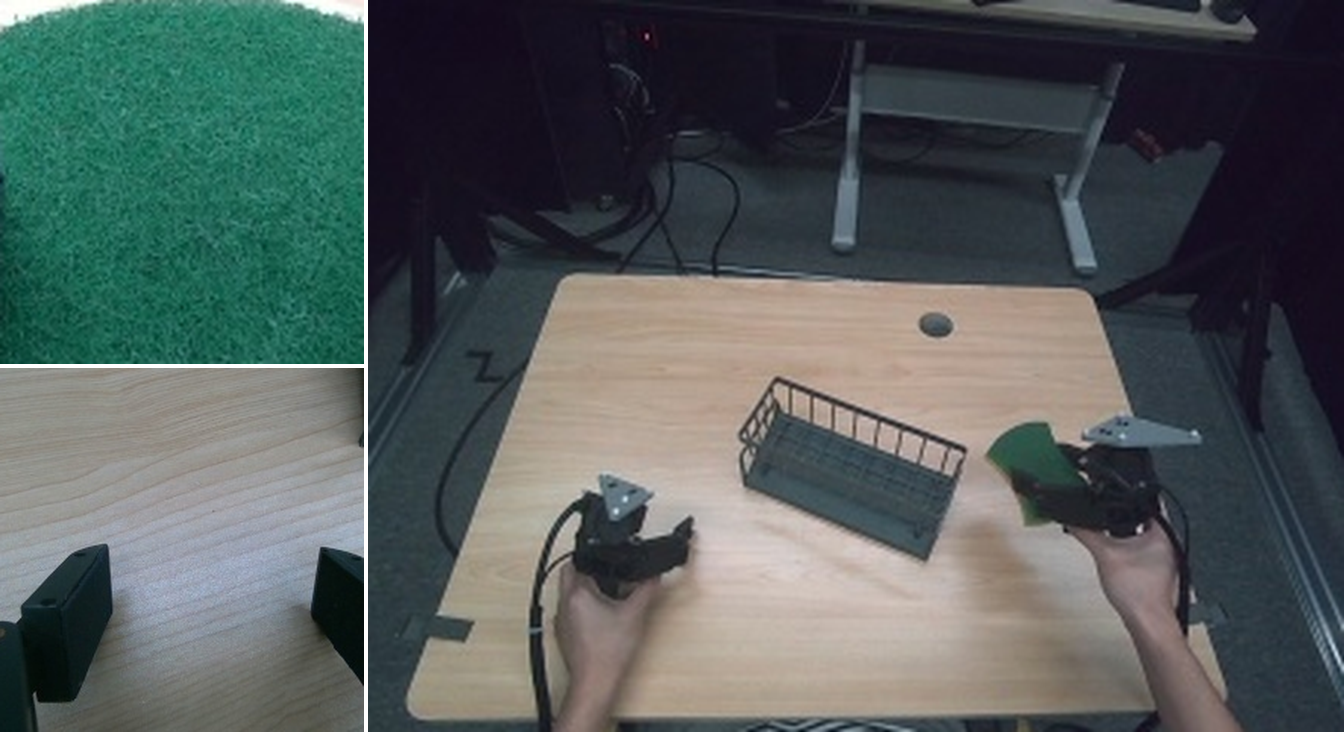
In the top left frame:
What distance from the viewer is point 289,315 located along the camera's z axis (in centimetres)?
8.5

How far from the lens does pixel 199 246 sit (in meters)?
0.088

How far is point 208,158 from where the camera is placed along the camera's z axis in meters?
0.093

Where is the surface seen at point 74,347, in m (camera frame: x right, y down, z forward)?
(-0.014, 0.022, 0.082)

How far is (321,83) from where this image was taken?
0.101 m

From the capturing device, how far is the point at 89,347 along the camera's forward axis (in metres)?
0.082

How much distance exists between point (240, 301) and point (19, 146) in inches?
1.59

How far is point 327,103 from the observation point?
99mm

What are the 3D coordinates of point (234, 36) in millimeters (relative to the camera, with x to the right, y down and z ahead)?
(8, -23, 104)

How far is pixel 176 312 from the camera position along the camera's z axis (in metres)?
0.084

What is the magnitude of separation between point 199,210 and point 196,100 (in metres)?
0.018

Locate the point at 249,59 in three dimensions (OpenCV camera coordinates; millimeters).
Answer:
(10, -19, 102)

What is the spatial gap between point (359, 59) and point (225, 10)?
0.023 m

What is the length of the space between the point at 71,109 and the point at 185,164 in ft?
0.065

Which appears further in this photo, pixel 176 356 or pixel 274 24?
pixel 274 24

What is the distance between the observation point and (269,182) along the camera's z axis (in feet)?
0.302

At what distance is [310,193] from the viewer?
92mm

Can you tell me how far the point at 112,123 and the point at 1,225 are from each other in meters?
0.022
